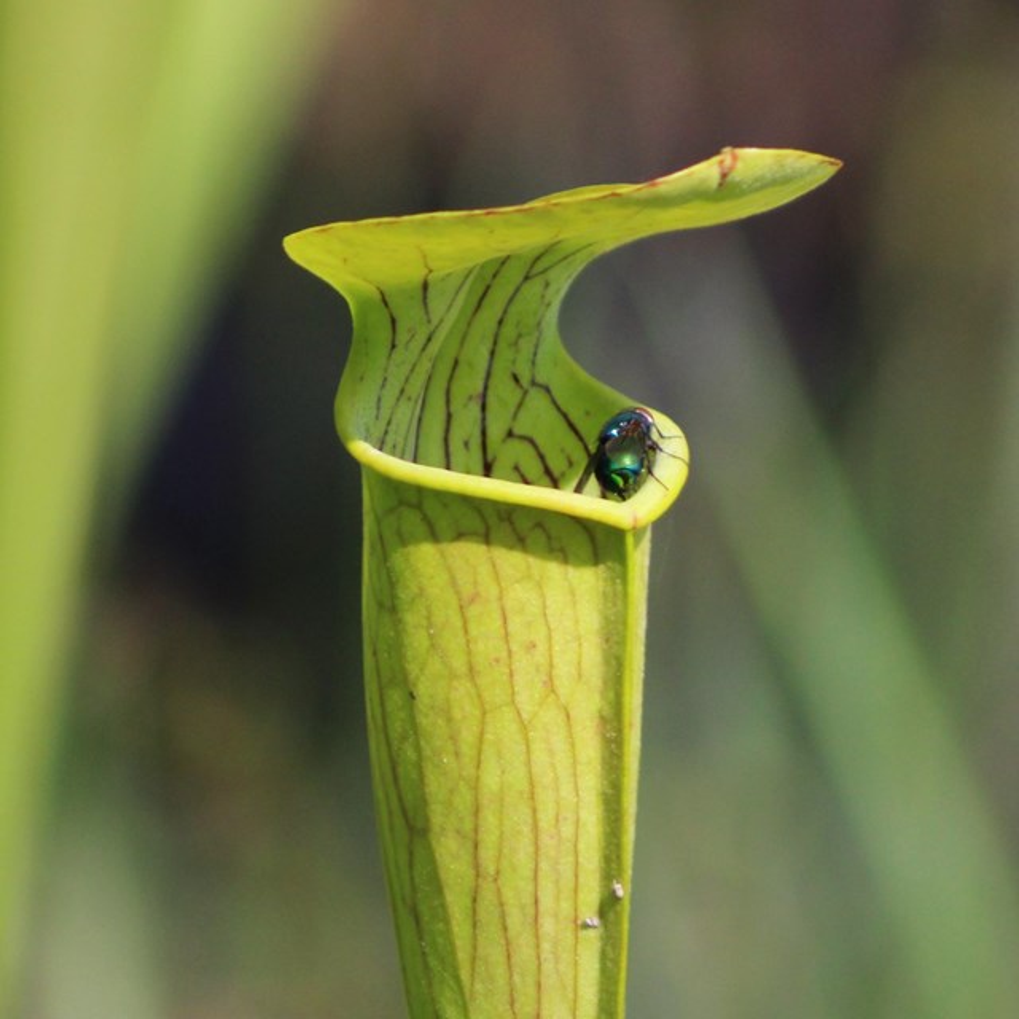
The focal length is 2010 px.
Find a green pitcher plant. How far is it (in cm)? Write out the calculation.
Pixel: (508, 575)
Edges: (495, 1015), (521, 206)
Size in the image = √((521 - 495)² + (1015 - 206)²) = 809 px
Actual size ≈ 6.9 cm
Distance = focal length · actual size / size in the image = 2010 · 6.9 / 809 = 17.1 cm
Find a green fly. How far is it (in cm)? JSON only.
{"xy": [624, 454], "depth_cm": 18.7}
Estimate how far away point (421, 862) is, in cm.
17.2
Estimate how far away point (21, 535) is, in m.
0.115
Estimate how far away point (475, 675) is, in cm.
16.9
